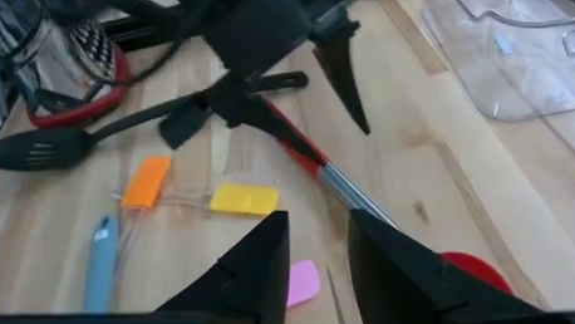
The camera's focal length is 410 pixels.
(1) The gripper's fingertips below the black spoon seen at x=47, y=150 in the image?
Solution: Yes.
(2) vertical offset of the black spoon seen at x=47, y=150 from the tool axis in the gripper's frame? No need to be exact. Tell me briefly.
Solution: You'd move 8 centimeters down.
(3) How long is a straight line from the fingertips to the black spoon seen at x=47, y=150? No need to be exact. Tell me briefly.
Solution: The black spoon seen at x=47, y=150 is 42 centimeters away.
